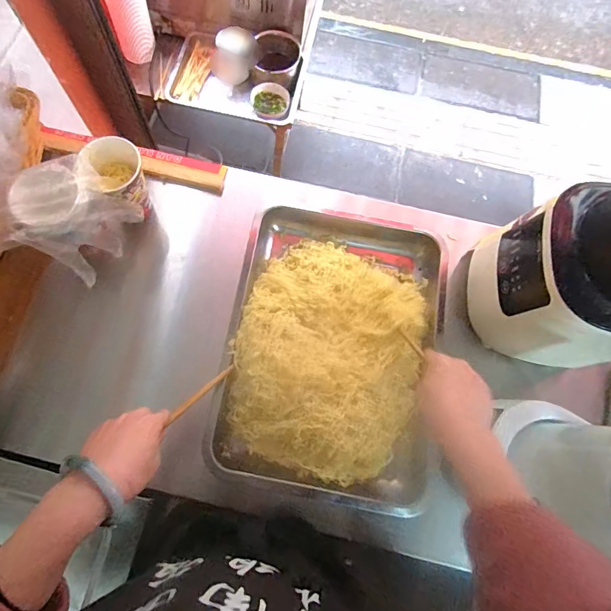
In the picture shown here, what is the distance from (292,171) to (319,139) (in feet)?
0.567

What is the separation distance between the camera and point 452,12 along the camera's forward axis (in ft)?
6.460

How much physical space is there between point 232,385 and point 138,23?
41.88 inches

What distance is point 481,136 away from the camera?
174.2cm

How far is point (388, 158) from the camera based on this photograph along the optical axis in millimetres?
1681

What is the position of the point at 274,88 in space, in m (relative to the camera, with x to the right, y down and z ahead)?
(-0.092, -0.616, 1.068)

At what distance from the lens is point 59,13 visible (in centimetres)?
63.7

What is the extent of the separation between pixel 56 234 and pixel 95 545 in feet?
1.288

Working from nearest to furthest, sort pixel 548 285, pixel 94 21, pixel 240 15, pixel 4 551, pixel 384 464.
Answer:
pixel 4 551 → pixel 548 285 → pixel 384 464 → pixel 94 21 → pixel 240 15

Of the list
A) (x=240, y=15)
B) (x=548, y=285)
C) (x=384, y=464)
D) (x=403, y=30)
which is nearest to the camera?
(x=548, y=285)

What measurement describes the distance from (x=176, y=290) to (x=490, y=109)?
1673mm

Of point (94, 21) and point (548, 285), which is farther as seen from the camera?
point (94, 21)

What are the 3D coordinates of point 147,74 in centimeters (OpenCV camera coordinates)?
(-46.2, -67.5, 106.1)

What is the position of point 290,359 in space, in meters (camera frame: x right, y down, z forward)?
(-0.022, 0.068, 0.508)

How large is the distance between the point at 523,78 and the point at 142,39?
5.486ft

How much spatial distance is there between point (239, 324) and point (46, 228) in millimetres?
261

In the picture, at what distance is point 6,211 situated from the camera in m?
0.416

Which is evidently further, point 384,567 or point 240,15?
point 240,15

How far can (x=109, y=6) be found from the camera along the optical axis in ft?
3.090

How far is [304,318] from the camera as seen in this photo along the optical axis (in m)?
0.542

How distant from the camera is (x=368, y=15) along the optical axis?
6.392 feet

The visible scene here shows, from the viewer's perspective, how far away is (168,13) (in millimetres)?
1058
